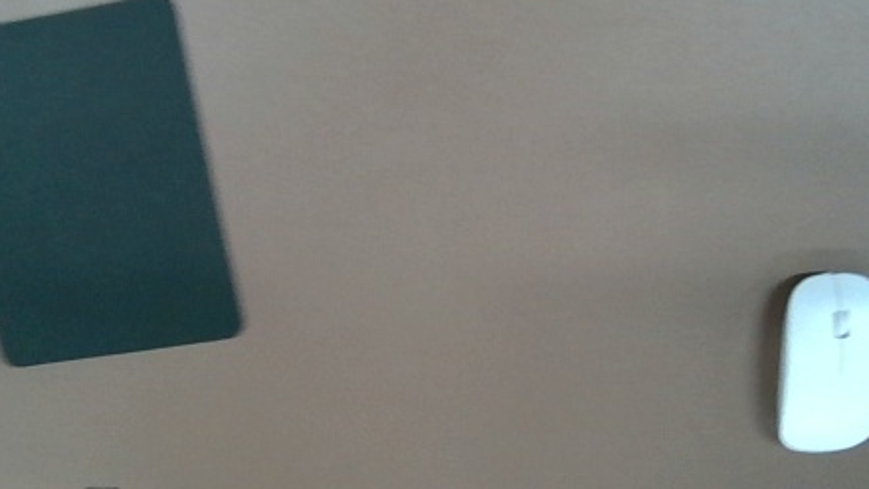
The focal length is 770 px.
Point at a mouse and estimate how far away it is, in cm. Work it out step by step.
Location: (834, 361)
Opposite edges: (835, 274), (835, 452)
Size in the image = 452 - 274 = 178 px
Physical size ~ 10.9 cm
Depth = focal length * physical size / size in the image = 770 * 10.9 / 178 = 47.2 cm
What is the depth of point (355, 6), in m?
0.430
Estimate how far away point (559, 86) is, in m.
0.434
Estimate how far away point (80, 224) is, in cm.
46.5
